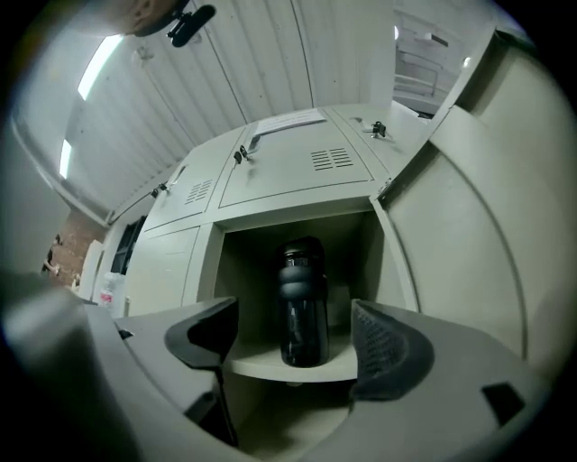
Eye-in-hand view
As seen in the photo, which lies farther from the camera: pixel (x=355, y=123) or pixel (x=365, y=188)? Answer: pixel (x=355, y=123)
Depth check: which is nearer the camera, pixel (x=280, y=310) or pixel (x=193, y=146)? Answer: pixel (x=280, y=310)
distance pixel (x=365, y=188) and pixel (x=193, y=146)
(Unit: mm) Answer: 2177
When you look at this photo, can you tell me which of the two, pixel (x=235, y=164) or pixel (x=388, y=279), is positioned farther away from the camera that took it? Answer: pixel (x=235, y=164)
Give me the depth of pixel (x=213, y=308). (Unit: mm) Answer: 61
